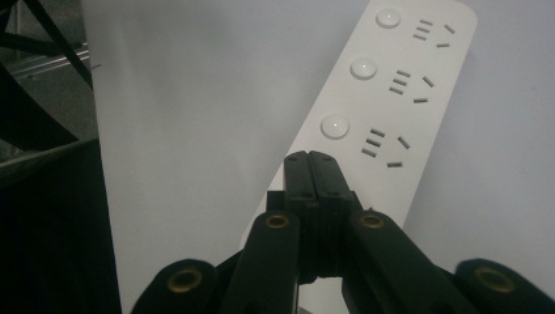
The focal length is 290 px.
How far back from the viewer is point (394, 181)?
5.70 inches

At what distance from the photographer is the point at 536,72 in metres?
0.197

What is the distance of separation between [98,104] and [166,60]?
6.1cm

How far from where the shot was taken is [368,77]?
0.167m

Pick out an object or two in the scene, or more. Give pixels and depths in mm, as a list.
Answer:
- strip (399,79): 166 mm
- round button (334,126): 157 mm

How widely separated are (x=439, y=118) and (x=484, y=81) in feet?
0.253

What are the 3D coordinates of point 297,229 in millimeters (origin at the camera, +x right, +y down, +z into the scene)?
(5, 17, 67)

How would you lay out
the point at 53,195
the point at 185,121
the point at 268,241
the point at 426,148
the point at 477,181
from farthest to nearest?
the point at 53,195, the point at 185,121, the point at 477,181, the point at 426,148, the point at 268,241

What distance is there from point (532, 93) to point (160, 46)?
10.79 inches

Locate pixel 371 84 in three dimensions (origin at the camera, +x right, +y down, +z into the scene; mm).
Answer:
(55, -42, 166)

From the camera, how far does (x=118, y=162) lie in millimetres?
195

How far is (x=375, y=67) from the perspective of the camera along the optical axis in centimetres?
16.9

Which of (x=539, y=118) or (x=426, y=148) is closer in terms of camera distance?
(x=426, y=148)

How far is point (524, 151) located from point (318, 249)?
17.9cm

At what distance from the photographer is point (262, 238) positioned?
2.50 inches

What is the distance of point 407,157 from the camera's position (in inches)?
5.85

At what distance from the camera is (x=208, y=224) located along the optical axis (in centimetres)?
17.6

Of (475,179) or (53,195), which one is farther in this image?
(53,195)
